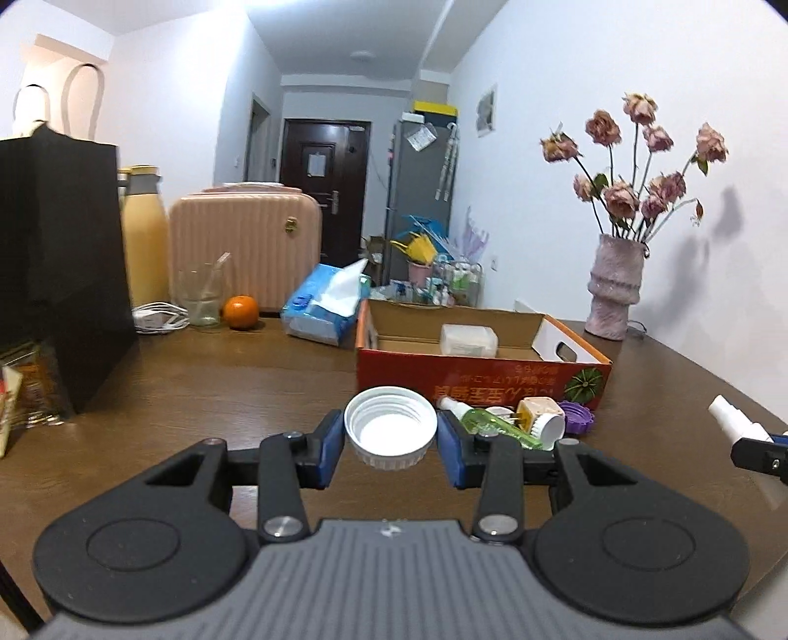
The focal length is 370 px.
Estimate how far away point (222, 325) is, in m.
0.62
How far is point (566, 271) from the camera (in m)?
1.34
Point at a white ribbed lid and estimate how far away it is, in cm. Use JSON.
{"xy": [391, 425], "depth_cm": 15.4}
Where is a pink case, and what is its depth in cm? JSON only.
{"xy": [246, 245], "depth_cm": 63.3}
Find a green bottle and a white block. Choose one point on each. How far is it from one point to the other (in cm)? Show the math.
Green bottle: at (497, 423), depth ≈ 35.0 cm
White block: at (468, 340), depth ≈ 56.8 cm
Difference across the image ≈ 7.7 cm
Depth difference = 56.8 - 35.0 = 21.8 cm
Distance = √(difference across the image² + depth difference²) = √(7.7² + 21.8²) = 23.1 cm
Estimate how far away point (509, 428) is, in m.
0.34
